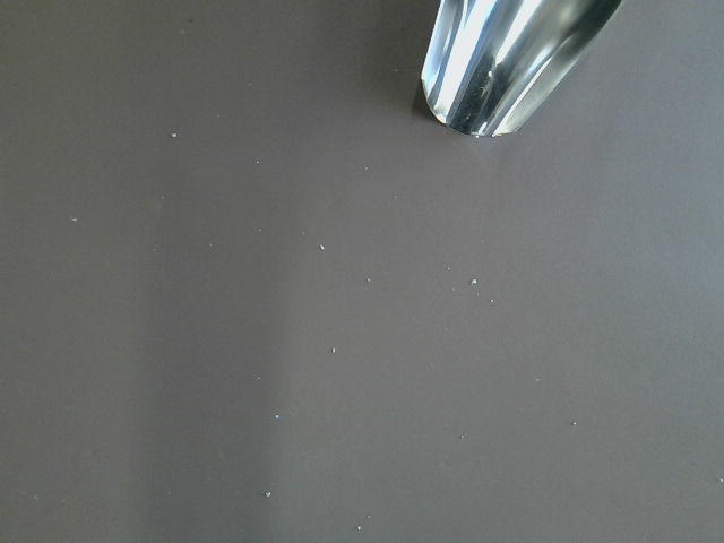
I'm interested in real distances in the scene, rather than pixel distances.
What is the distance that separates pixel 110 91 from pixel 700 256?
397mm

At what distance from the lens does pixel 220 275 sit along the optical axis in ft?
1.126

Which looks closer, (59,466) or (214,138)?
(214,138)

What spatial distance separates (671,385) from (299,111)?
0.308 m

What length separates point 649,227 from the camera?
34.2 centimetres

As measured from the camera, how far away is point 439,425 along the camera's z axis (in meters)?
0.355

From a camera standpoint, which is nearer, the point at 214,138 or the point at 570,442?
the point at 214,138

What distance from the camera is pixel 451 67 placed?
1.029 feet

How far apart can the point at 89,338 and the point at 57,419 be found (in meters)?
0.061

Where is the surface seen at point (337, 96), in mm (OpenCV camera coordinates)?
(-16, -110, 331)

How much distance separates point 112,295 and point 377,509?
23.0 cm

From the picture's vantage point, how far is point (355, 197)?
0.338 m

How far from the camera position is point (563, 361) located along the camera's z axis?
1.153 ft

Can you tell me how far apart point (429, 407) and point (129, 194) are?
242mm

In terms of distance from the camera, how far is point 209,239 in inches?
13.40

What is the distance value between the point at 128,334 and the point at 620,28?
37.3cm

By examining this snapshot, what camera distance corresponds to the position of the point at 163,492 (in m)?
0.359

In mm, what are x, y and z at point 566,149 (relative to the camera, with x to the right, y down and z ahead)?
(130, -77, 336)

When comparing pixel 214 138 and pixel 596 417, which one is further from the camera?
pixel 596 417

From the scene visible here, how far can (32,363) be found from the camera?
1.143 ft

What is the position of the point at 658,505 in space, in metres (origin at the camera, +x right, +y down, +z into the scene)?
(0.206, 0.164, 0.363)
